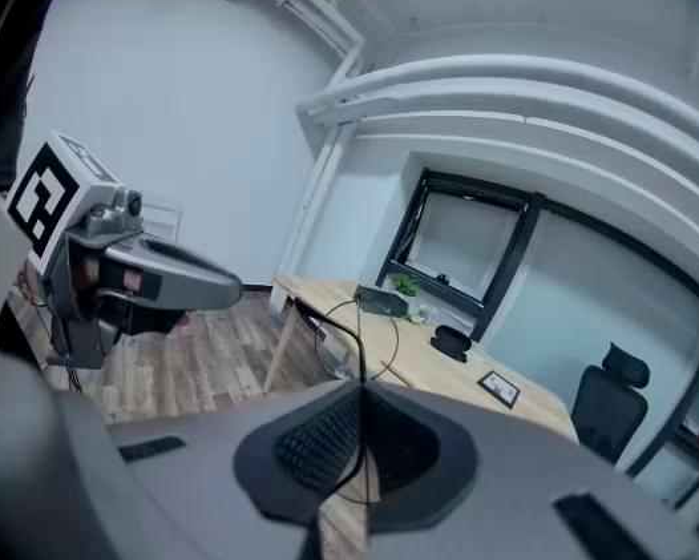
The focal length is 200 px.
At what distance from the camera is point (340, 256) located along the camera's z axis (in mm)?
1727

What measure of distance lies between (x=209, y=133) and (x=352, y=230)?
152.7 cm

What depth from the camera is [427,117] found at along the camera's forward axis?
3.729 ft

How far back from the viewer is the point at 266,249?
6.672ft

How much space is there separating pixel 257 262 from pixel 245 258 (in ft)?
0.431

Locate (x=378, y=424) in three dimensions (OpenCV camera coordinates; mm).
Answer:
(13, 74, 89)

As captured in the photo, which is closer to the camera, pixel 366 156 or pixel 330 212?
pixel 366 156

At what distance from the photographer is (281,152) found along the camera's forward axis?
171.1cm

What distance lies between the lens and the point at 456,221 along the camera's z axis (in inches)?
58.17

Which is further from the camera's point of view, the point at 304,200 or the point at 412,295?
the point at 304,200

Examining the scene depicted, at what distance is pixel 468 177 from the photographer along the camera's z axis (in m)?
1.298

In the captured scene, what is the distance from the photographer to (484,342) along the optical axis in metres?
1.212

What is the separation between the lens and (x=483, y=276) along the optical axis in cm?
134.7

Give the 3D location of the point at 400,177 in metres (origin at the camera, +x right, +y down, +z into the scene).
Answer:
(0.373, -0.776, 1.388)

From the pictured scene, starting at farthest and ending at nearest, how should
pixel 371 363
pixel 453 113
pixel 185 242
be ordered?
pixel 185 242
pixel 453 113
pixel 371 363

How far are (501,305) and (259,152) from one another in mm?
2361

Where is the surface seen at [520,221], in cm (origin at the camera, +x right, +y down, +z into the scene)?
(114.8, -40.9, 105.9)

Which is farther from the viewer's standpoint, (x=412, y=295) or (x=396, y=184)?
(x=396, y=184)

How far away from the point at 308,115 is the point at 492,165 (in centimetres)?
173.1

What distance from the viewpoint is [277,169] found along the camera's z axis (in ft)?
5.795

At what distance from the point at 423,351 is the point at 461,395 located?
0.226 m

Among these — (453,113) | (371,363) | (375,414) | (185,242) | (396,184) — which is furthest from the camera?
(185,242)

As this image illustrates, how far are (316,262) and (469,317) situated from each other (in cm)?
142.1
